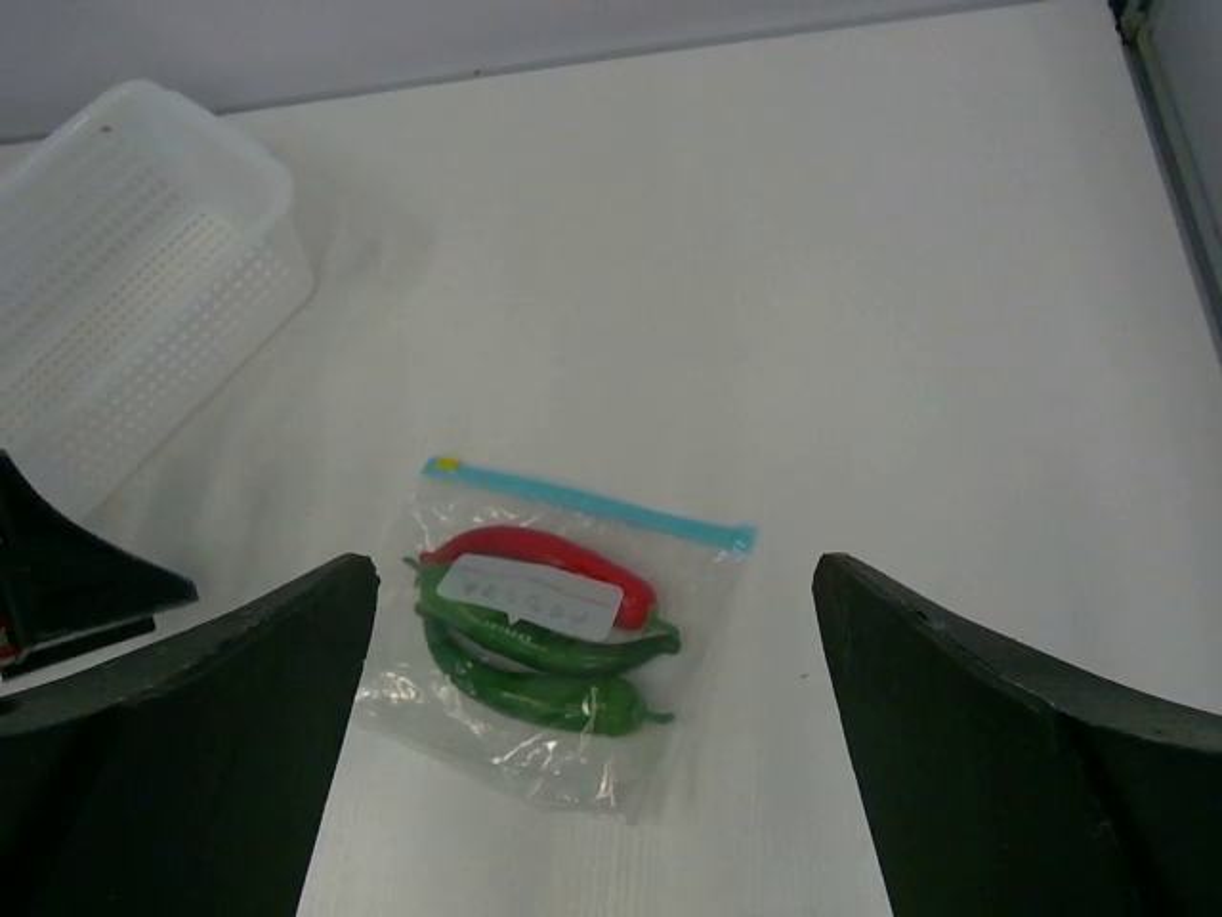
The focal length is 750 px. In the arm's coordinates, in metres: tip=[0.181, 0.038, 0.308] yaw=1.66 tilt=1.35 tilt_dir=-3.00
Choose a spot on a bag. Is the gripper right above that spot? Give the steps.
Bag: at (548, 619)
Going straight down, the gripper lands at: (710, 745)
Offset right in the image: about -0.086 m
Offset up in the image: about 0.065 m
Image right, in the arm's axes = (cos(yaw), sin(yaw)) = (cos(1.66), sin(1.66)) = (-0.089, 0.996)
Image up, in the arm's axes = (-sin(yaw), cos(yaw)) = (-0.996, -0.089)
Move = offset right * image right + offset up * image up = -0.086 * (-0.089, 0.996) + 0.065 * (-0.996, -0.089) = (-0.057, -0.091) m
Target = tip + move = (0.181, 0.038) + (-0.057, -0.091) = (0.124, -0.053) m
Distance to move = sqrt((-0.057)^2 + (-0.091)^2) = 0.107 m
Lined up (within 0.02 m)? 0.107 >= 0.02, so no
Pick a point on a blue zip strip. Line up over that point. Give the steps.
Blue zip strip: at (718, 535)
Going straight down, the gripper lands at: (710, 745)
Offset right in the image: about 0.012 m
Offset up in the image: about 0.121 m
Image right, in the arm's axes = (cos(yaw), sin(yaw)) = (cos(1.66), sin(1.66)) = (-0.089, 0.996)
Image up, in the arm's axes = (-sin(yaw), cos(yaw)) = (-0.996, -0.089)
Move = offset right * image right + offset up * image up = 0.012 * (-0.089, 0.996) + 0.121 * (-0.996, -0.089) = (-0.122, 0.001) m
Target = tip + move = (0.181, 0.038) + (-0.122, 0.001) = (0.059, 0.039) m
Distance to move = sqrt((-0.122)^2 + 0.001^2) = 0.122 m
Already lined up (within 0.02 m)? 0.122 >= 0.02, so no
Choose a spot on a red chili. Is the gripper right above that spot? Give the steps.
Red chili: at (510, 543)
Going straight down, the gripper lands at: (710, 745)
Offset right in the image: about -0.113 m
Offset up in the image: about 0.116 m
Image right, in the arm's axes = (cos(yaw), sin(yaw)) = (cos(1.66), sin(1.66)) = (-0.089, 0.996)
Image up, in the arm's axes = (-sin(yaw), cos(yaw)) = (-0.996, -0.089)
Move = offset right * image right + offset up * image up = -0.113 * (-0.089, 0.996) + 0.116 * (-0.996, -0.089) = (-0.105, -0.123) m
Target = tip + move = (0.181, 0.038) + (-0.105, -0.123) = (0.076, -0.085) m
Distance to move = sqrt((-0.105)^2 + (-0.123)^2) = 0.162 m
Lined up (within 0.02 m)? 0.162 >= 0.02, so no
